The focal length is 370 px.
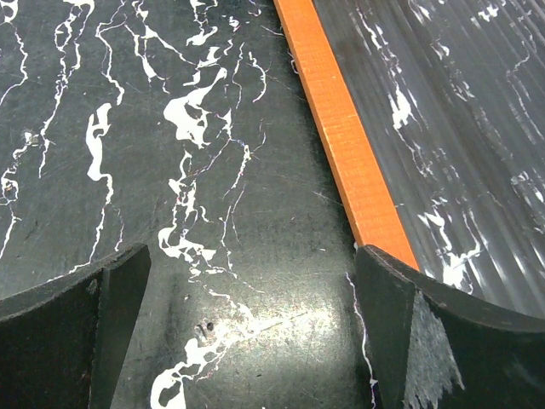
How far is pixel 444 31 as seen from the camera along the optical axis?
23.4 centimetres

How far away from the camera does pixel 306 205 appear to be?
192mm

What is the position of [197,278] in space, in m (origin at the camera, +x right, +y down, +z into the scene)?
(-0.037, 0.036, 0.178)

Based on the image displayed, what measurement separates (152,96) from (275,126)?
0.078m

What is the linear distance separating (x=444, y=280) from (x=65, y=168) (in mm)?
207

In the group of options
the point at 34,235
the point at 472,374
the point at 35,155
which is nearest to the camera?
the point at 472,374

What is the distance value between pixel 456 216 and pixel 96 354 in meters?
0.167

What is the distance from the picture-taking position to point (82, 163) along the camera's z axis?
206 millimetres

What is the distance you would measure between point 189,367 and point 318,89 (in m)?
0.148

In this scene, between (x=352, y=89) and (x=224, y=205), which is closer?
(x=224, y=205)

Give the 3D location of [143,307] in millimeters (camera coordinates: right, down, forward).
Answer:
(-61, 49, 173)

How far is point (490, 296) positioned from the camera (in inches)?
6.61

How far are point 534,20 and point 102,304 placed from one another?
0.956ft

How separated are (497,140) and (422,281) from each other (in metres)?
0.144

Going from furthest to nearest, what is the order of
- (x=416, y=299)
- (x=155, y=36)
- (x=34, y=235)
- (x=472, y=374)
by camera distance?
1. (x=155, y=36)
2. (x=34, y=235)
3. (x=416, y=299)
4. (x=472, y=374)

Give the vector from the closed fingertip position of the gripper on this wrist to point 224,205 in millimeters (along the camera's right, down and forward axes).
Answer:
(-16, -18, 44)

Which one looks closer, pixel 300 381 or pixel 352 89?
pixel 300 381

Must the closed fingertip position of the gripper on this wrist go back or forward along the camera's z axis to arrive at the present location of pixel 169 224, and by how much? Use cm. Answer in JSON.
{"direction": "forward", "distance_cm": 4.1}

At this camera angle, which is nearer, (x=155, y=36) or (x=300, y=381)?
(x=300, y=381)

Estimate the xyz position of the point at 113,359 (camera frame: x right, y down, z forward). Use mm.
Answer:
(-49, 48, 112)

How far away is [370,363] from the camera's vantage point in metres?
0.161

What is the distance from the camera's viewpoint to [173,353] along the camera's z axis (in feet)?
0.539

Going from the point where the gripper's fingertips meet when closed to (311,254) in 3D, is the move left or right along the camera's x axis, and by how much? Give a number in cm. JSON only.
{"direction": "right", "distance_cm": 2.8}

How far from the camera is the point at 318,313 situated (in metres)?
0.170

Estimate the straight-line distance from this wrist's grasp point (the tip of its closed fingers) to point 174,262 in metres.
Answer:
0.052

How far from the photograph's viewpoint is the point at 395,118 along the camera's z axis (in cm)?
20.8

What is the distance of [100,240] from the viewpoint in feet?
0.614
